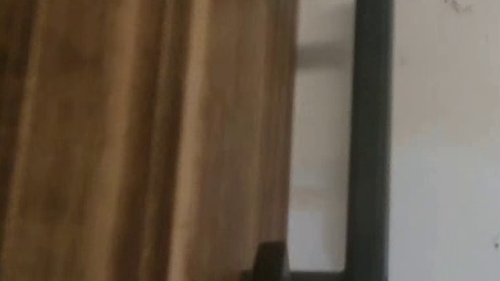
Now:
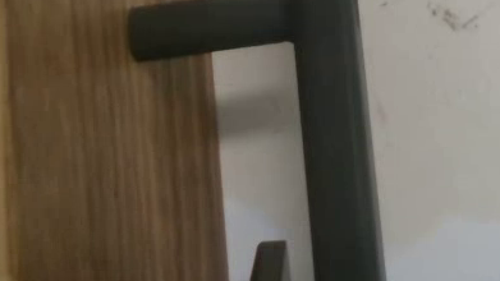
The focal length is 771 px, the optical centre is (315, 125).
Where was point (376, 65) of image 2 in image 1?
[404, 31]
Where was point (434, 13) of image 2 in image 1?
[445, 1]
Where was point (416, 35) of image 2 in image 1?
[432, 14]
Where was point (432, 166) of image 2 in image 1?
[433, 96]
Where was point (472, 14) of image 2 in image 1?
[469, 4]
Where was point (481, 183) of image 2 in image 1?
[462, 108]
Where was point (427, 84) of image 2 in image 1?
[436, 45]
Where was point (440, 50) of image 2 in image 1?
[446, 24]
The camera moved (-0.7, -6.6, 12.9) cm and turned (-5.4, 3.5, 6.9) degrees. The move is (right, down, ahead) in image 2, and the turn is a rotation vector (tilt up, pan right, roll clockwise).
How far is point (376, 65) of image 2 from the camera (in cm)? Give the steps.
Match in image 1: (404, 31)
Lens distortion: small
With the camera's turn undone = (404, 31) rotated by (5.4, -3.5, -6.9) degrees = (341, -50)
Shift in y = -50 - 65 = -115 px
Pixels from centre = -50 - 125 = -175 px
Depth = (focal length × move down - pixels from centre × move ahead) / shift = (771 × (-6.6) - (-175) × 12.9) / (-115) = (-5088.6 - (-2257.5)) / (-115) = -2831.1 / (-115) = 24.6 cm
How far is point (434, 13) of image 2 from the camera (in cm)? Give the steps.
Match in image 1: (445, 1)
Lens distortion: small
With the camera's turn undone = (445, 1) rotated by (5.4, -3.5, -6.9) degrees = (379, -86)
Shift in y = -86 - 13 = -99 px
Pixels from centre = -86 - 125 = -211 px
Depth = (focal length × move down - pixels from centre × move ahead) / shift = (771 × (-6.6) - (-211) × 12.9) / (-99) = (-5088.6 - (-2721.9)) / (-99) = -2366.7 / (-99) = 23.9 cm
